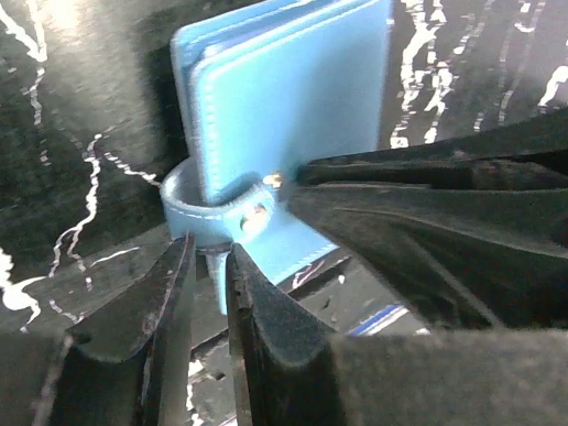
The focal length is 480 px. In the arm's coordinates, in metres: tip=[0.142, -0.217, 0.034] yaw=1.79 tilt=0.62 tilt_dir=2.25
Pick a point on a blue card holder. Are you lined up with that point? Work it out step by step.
Blue card holder: at (280, 63)
Going straight down, the gripper lands at: (207, 245)
Offset right in the image ≈ 0.022 m
Offset up in the image ≈ 0.054 m
Image right, in the arm's axes = (cos(yaw), sin(yaw)) = (cos(1.79), sin(1.79)) = (-0.217, 0.976)
Image up, in the arm's axes = (-sin(yaw), cos(yaw)) = (-0.976, -0.217)
Move = offset right × image right + offset up × image up = 0.022 × (-0.217, 0.976) + 0.054 × (-0.976, -0.217) = (-0.057, 0.010) m
Target = tip + move = (0.142, -0.217) + (-0.057, 0.010) = (0.085, -0.207) m
Length of the move = √((-0.057)² + 0.010²) = 0.058 m
Lined up (within 0.02 m)? 0.058 ≥ 0.02, so no
